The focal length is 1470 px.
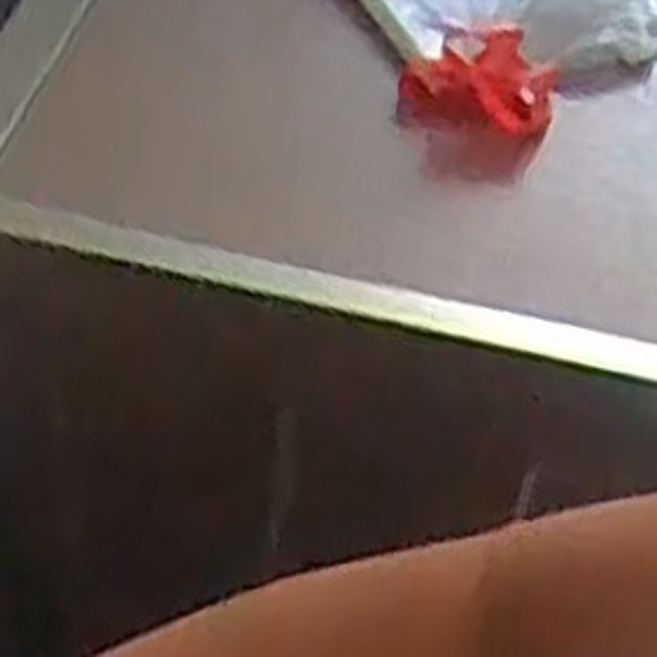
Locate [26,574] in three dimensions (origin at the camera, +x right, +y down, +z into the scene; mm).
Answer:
(-211, 172, 1017)

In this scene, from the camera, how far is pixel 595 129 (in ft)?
3.314

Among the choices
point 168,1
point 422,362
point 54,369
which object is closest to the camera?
point 422,362

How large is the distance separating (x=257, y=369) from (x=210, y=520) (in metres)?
0.122

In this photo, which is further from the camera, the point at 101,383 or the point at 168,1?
the point at 168,1

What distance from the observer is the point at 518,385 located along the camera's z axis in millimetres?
826

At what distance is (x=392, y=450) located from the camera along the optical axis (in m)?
0.861

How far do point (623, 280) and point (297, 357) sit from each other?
352mm

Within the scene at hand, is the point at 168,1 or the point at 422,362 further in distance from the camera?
the point at 168,1

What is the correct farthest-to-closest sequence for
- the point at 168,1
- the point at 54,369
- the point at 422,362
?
the point at 168,1, the point at 54,369, the point at 422,362

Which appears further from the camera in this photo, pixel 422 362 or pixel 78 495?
pixel 78 495

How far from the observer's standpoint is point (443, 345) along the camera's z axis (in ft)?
2.735

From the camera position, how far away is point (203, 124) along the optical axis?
1.194 metres

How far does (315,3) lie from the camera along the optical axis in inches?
41.54

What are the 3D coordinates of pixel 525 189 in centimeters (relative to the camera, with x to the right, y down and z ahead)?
(13.8, -9.6, 103.6)

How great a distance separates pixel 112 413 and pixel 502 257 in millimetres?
354

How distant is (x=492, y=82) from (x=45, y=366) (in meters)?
0.346

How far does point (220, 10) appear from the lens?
1.104 m

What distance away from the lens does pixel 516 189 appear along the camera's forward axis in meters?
1.040

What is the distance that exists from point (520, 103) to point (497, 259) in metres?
0.169

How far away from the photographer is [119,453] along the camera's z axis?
925 mm

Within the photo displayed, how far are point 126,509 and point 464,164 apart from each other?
0.334 meters

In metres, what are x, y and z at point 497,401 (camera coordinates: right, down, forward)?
(0.096, 0.042, 0.829)
